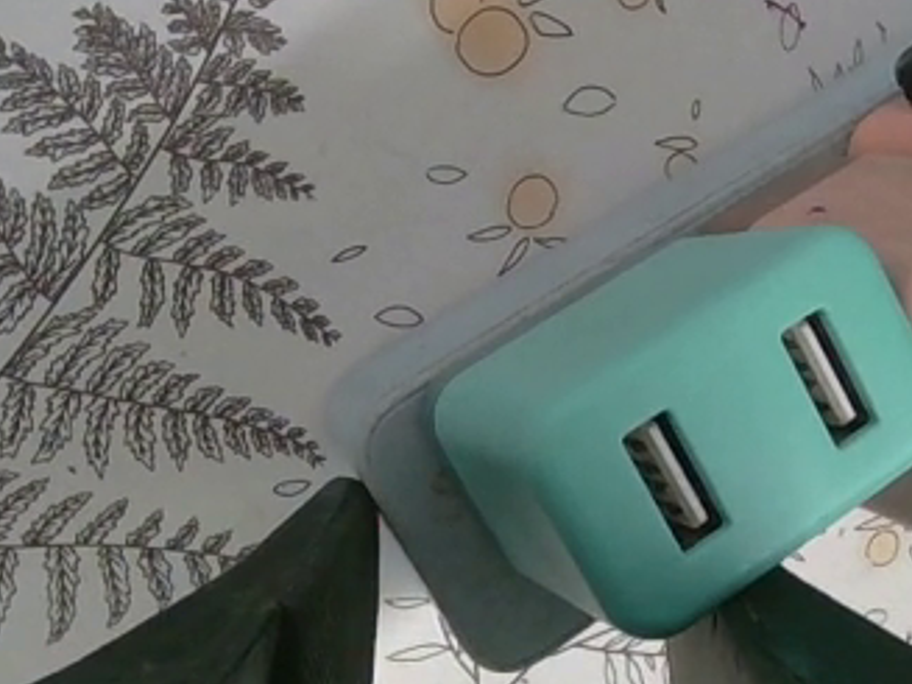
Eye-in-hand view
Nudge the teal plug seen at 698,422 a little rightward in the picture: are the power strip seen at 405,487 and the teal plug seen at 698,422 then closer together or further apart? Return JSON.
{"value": "further apart"}

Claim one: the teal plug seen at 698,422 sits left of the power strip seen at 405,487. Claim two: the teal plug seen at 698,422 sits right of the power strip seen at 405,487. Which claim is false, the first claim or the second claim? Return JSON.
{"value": "the first claim"}

